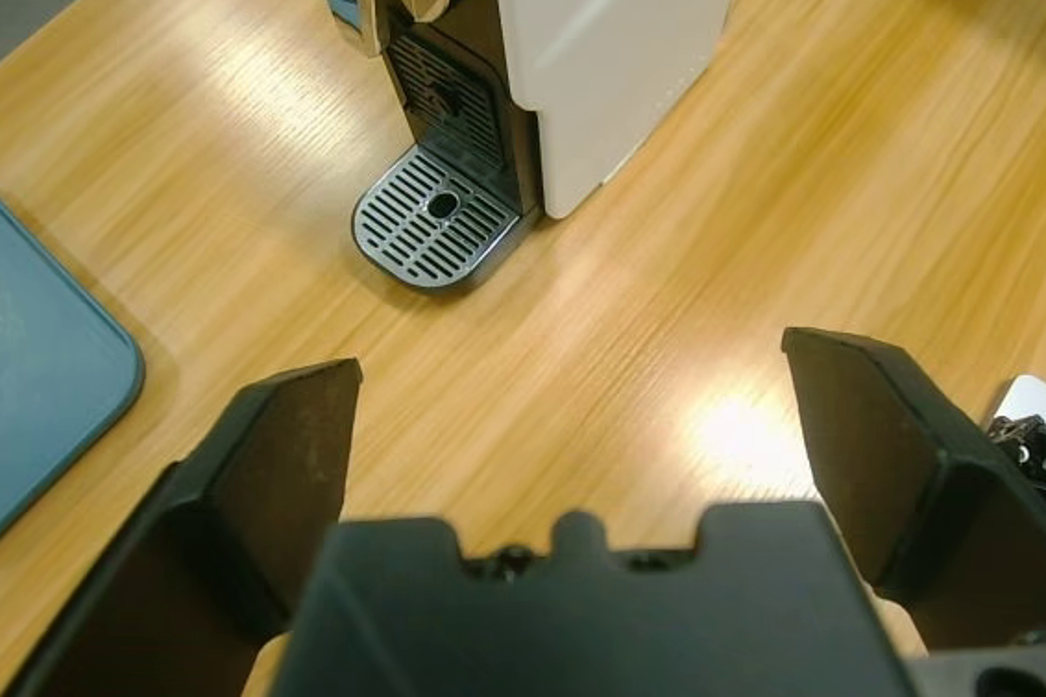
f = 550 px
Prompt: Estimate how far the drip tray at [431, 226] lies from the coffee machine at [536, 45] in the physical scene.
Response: 13.2 centimeters

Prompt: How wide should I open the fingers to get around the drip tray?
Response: 8.7 centimeters

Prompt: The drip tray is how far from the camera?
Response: 32.2 centimeters

